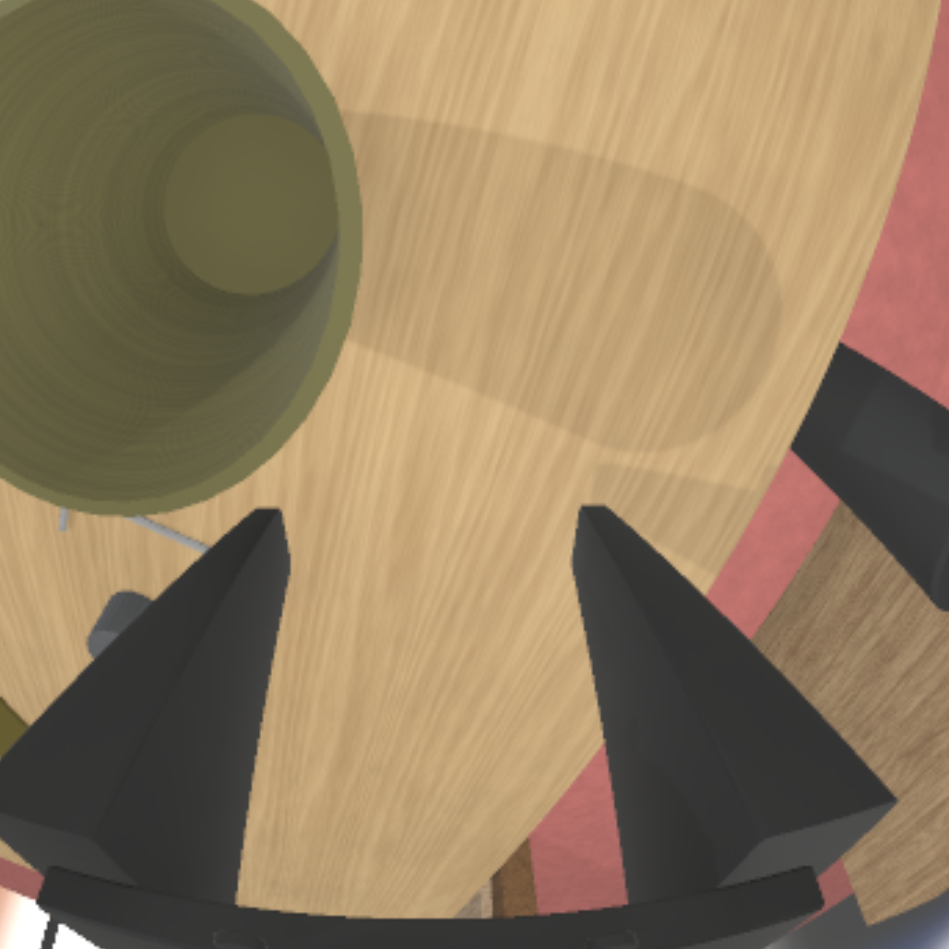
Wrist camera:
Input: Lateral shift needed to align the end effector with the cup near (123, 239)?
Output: left: 8.2 cm
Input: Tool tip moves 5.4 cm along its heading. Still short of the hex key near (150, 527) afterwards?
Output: yep
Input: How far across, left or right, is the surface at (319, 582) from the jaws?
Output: left: 4.4 cm
